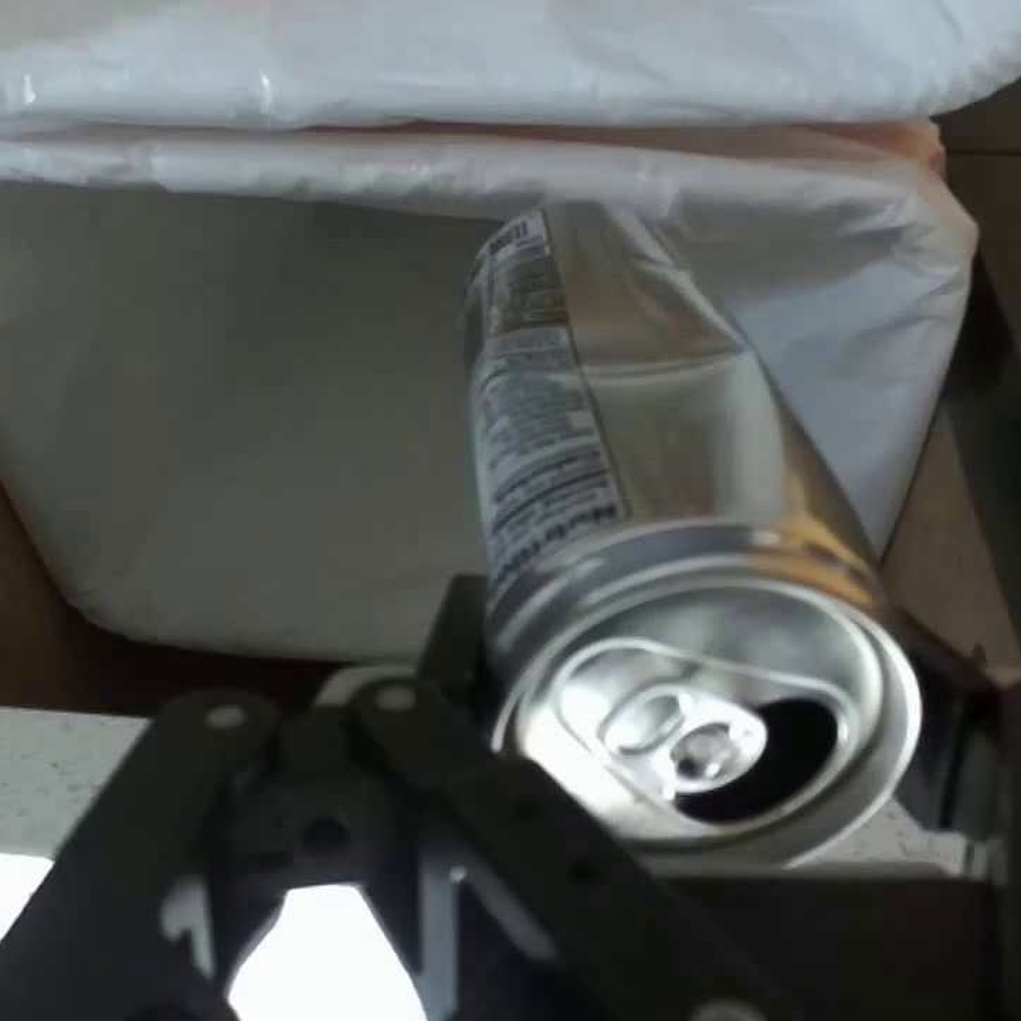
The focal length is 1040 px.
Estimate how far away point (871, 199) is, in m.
0.313
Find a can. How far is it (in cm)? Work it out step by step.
Pixel: (701, 664)
Opposite edges: (487, 546), (856, 522)
Span in pixels = √((856 − 487)² + (546 − 522)²) = 370 px
Real span ≈ 5.1 cm
Distance = focal length × real span ÷ span in pixels = 1040 × 5.1 ÷ 370 = 14.3 cm
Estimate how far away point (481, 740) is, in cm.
10.8
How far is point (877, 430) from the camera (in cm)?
37.7
